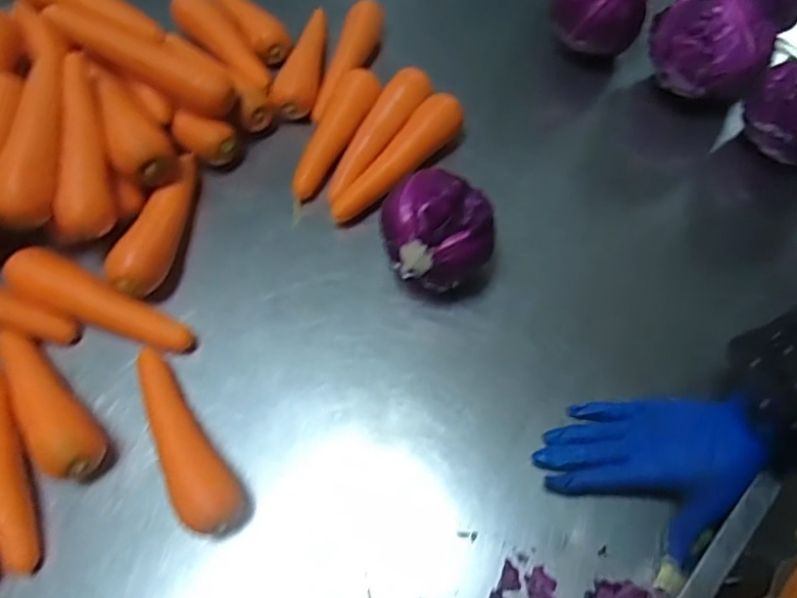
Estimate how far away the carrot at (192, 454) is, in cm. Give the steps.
Opposite edges: (137, 358), (239, 527)
Physical size ≈ 17.0 cm
Size in pixels = sqrt((239 - 137)^2 + (527 - 358)^2) = 197 px
Focal length ≈ 580 px
Depth = focal length * physical size / size in pixels = 580 * 17.0 / 197 = 50.1 cm
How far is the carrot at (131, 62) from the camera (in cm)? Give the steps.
Opposite edges: (43, 10), (234, 106)
Physical size ≈ 23.0 cm
Size in pixels = sqrt((234 - 43)^2 + (106 - 10)^2) = 214 px
Depth = focal length * physical size / size in pixels = 580 * 23.0 / 214 = 62.3 cm
